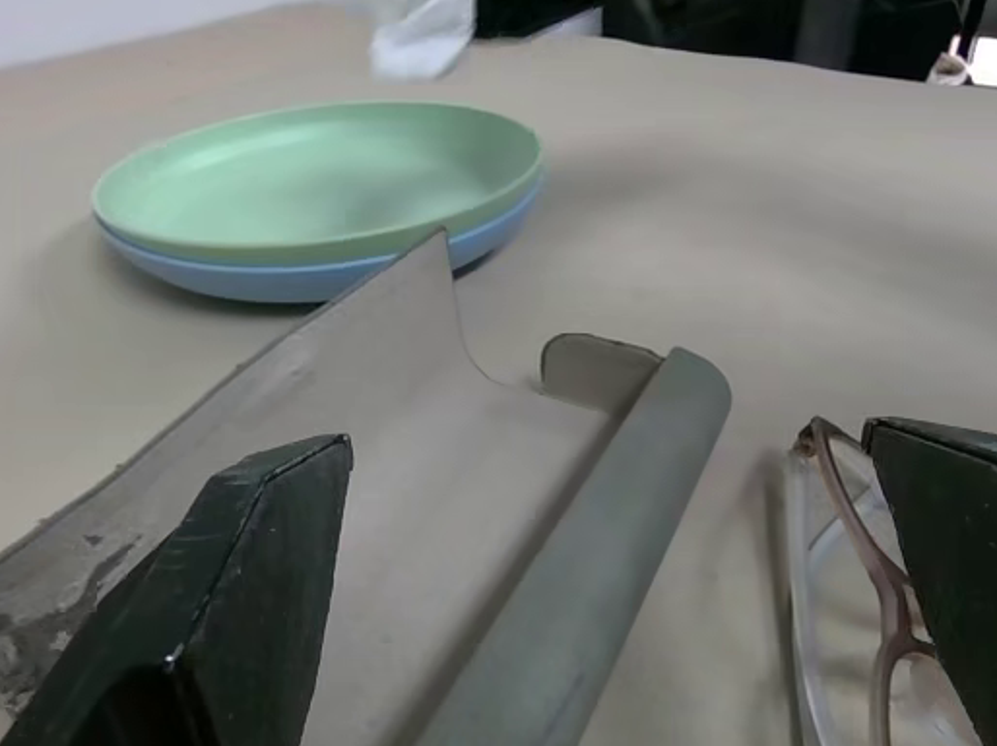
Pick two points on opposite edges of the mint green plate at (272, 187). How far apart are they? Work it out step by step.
Real size ≈ 18.5 cm
Edge pixels: (93, 202), (538, 167)
Apparent size = √((538 - 93)² + (202 - 167)²) = 446 px
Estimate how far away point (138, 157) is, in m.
0.36
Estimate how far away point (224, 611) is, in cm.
6.3
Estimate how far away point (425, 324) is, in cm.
22.2
